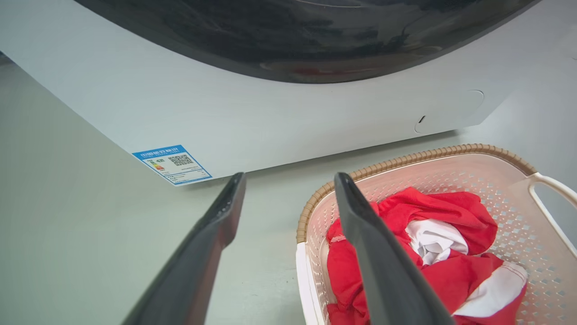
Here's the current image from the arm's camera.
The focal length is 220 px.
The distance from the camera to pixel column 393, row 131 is 38.4 cm.
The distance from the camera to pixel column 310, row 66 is 20.6 cm.
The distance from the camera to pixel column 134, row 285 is 36.8 cm.
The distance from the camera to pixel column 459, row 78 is 29.3 cm.
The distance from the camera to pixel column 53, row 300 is 35.7 cm.
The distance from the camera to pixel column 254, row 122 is 29.8 cm.
